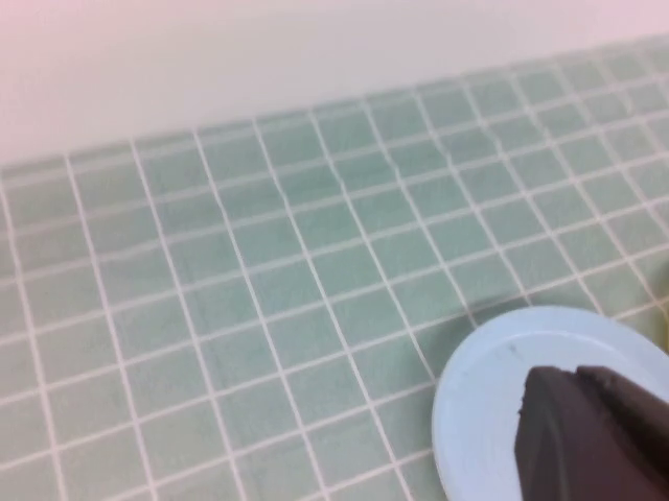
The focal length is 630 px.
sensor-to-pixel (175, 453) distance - 423 mm
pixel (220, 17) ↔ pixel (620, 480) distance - 440 mm
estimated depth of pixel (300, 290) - 495 mm
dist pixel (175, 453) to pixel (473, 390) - 203 mm
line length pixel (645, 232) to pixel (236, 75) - 355 mm
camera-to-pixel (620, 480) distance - 77 mm
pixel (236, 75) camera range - 506 mm
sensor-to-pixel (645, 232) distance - 526 mm
